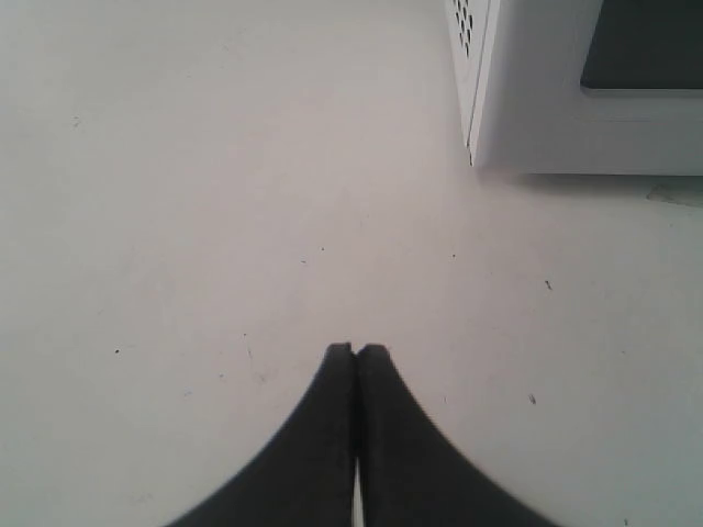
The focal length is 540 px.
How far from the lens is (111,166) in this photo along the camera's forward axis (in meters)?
0.405

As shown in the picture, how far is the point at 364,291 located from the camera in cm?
30.3

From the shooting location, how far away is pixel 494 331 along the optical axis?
0.281 meters

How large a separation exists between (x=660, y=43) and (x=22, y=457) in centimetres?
36.8

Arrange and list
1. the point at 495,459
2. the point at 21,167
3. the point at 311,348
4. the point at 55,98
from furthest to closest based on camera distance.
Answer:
the point at 55,98
the point at 21,167
the point at 311,348
the point at 495,459

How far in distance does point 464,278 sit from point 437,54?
311 millimetres

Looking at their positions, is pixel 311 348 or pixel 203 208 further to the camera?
pixel 203 208

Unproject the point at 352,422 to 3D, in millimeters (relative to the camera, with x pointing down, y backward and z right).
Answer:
(29, -87, 0)

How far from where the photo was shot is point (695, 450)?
23.1cm

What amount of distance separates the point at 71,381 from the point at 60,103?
0.310 meters

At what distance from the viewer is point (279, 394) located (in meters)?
0.254

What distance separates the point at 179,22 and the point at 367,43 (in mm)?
222

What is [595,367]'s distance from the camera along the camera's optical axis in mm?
264

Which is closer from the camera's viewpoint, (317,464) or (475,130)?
(317,464)

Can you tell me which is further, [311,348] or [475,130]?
[475,130]

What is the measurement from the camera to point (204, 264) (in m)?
0.323

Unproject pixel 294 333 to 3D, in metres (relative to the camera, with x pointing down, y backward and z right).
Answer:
(0.049, -0.282, -0.029)

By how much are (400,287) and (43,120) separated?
348mm

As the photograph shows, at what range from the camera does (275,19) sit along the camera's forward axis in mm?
623

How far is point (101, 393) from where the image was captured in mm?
257

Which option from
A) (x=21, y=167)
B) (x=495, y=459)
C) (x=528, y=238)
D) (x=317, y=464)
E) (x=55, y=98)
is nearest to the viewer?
(x=317, y=464)

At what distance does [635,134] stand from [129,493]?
32.9 cm

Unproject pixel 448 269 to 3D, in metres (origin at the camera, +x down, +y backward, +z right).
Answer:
(0.018, -0.316, 0.058)
